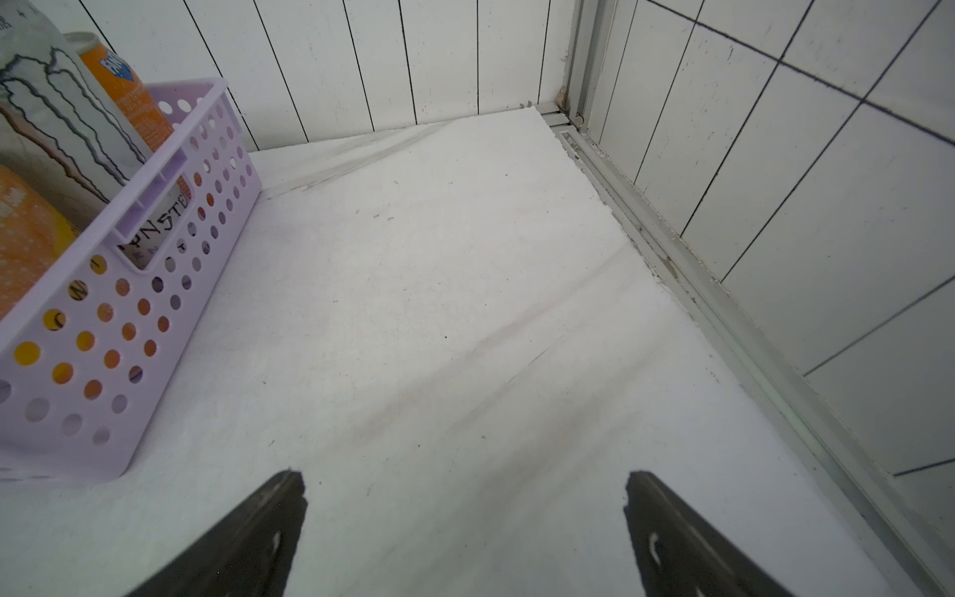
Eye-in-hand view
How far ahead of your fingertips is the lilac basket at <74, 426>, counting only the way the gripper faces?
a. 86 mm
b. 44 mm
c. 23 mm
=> b
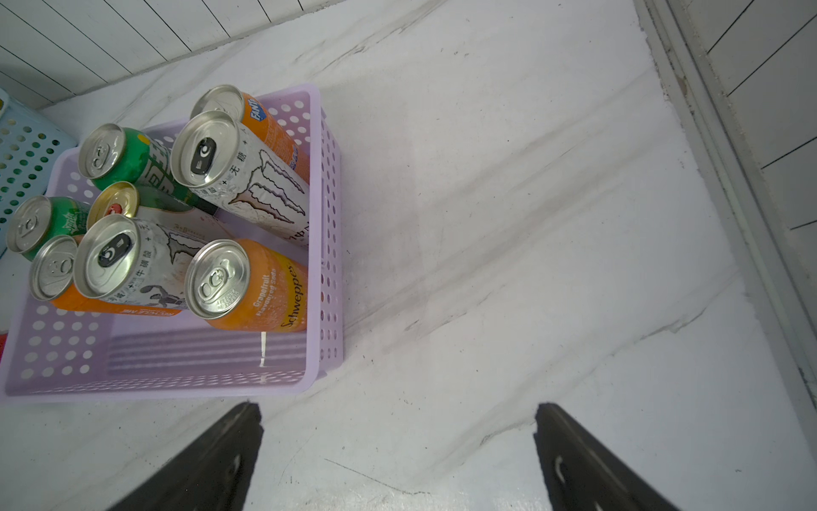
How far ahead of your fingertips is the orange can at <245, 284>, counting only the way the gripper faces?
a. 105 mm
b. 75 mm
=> a
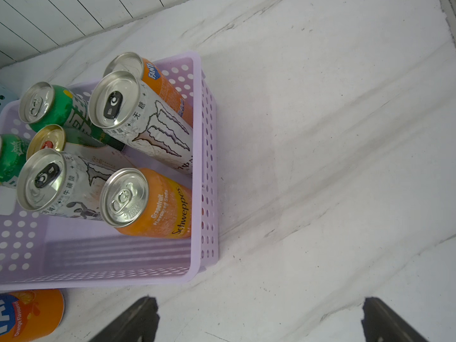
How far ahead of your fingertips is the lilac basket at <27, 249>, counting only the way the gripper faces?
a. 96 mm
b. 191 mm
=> b
